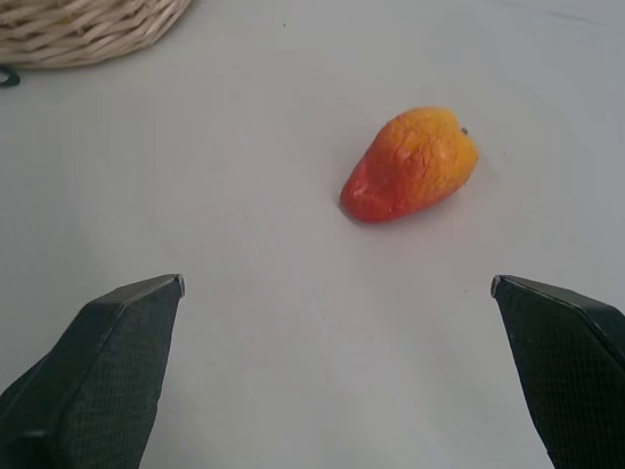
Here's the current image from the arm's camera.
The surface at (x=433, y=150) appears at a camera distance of 21.2cm.
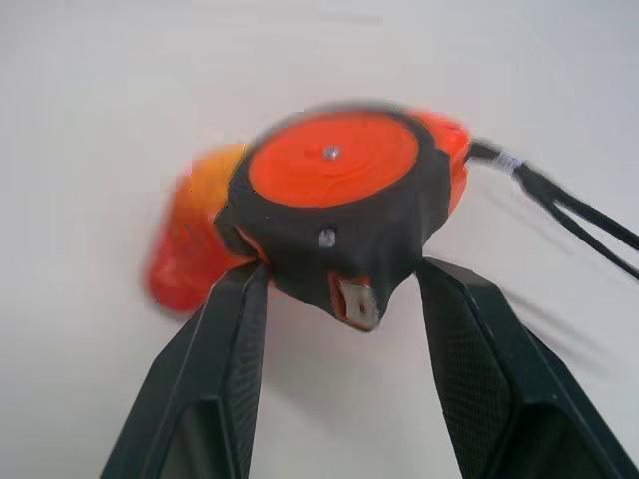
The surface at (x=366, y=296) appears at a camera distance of 8.1cm.
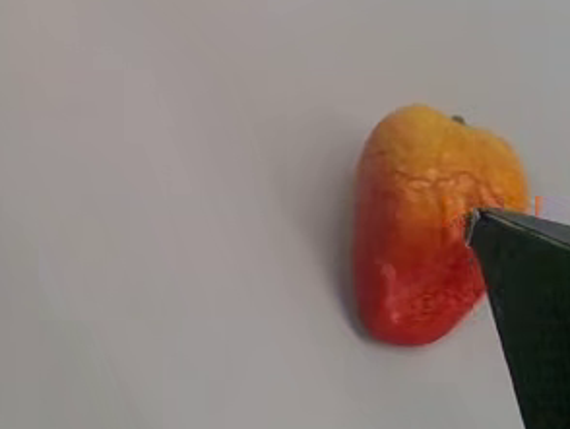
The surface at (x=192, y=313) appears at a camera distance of 24.4cm.
